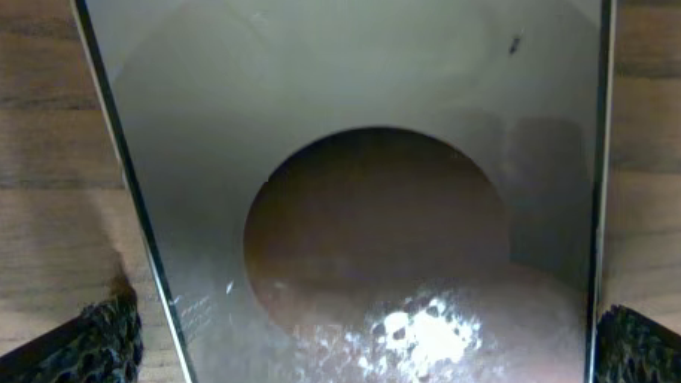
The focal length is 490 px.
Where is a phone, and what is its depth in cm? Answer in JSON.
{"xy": [352, 69], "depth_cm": 7.3}
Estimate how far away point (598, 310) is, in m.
0.098
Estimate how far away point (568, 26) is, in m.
0.074
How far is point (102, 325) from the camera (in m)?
0.083
